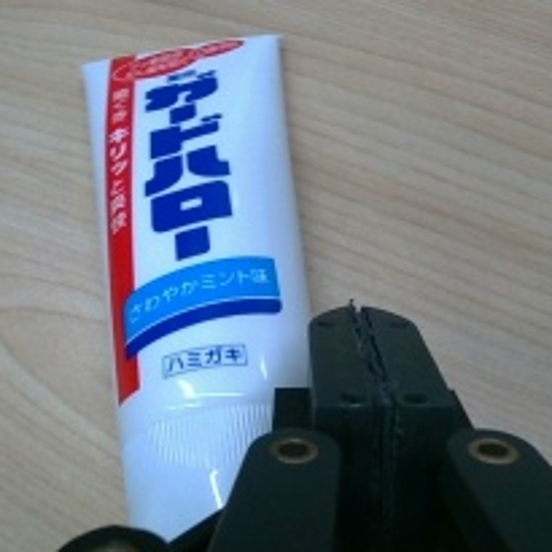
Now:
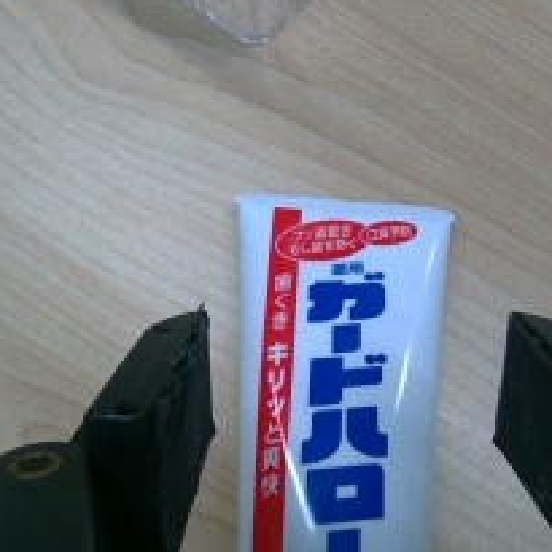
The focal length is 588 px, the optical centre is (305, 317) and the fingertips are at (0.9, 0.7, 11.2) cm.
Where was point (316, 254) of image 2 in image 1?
[151, 73]
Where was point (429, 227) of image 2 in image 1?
[255, 39]
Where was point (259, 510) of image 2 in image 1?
[113, 242]
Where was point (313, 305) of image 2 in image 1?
[151, 102]
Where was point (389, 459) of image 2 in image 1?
[233, 175]
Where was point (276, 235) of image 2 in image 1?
[113, 71]
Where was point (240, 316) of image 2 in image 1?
[88, 126]
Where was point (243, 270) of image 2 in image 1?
[88, 98]
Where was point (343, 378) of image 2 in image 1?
[182, 136]
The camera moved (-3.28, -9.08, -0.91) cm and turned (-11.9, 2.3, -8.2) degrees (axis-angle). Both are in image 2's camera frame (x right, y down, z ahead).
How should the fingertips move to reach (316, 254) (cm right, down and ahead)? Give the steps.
Match in image 1: (151, 73)
Lens distortion: small
Corrected for the turn = (151, 73) rotated by (11.9, -2.3, 8.2) degrees = (156, -115)
Shift in y = -115 − 254 = -369 px
Pixels from centre = -115 − 317 = -432 px
Depth = (focal length × move down − pixels from centre × move ahead) / shift = (588 × (-9.08) − (-432) × (-0.91)) / (-369) = (-5339.04 − 393.12) / (-369) = -5732.16 / (-369) = 15.5 cm
Right of the camera = (x − centre x) × depth / focal length = (316 − 305) × 15.5 / 588 = 0.3 cm
Down from the camera = (y − centre y) × depth / focal length = (254 − 317) × 15.5 / 588 = -1.7 cm
From the fingertips = (right, down, depth) − fingertips = (0.3, -1.7, 15.5) − (0.9, 0.7, 11.2) = (-0.6, -2.4, 4.3) cm
Would closing now pinch that exact spot? no
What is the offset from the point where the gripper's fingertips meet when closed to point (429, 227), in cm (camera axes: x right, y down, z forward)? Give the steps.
Match in image 1: (255, 39)
Lens distortion: small
Corrected for the turn = (255, 39) rotated by (11.9, -2.3, 8.2) degrees = (278, -137)
Shift in y = -137 − 227 = -364 px
Pixels from centre = -137 − 317 = -454 px
Depth = (focal length × move down − pixels from centre × move ahead) / shift = (588 × (-9.08) − (-454) × (-0.91)) / (-364) = (-5339.04 − 413.14) / (-364) = -5752.18 / (-364) = 15.8 cm
Right of the camera = (x − centre x) × depth / focal length = (429 − 305) × 15.8 / 588 = 3.3 cm
Down from the camera = (y − centre y) × depth / focal length = (227 − 317) × 15.8 / 588 = -2.4 cm
From the fingertips = (right, down, depth) − fingertips = (3.3, -2.4, 15.8) − (0.9, 0.7, 11.2) = (2.4, -3.1, 4.6) cm
Would closing now pinch that exact spot? no
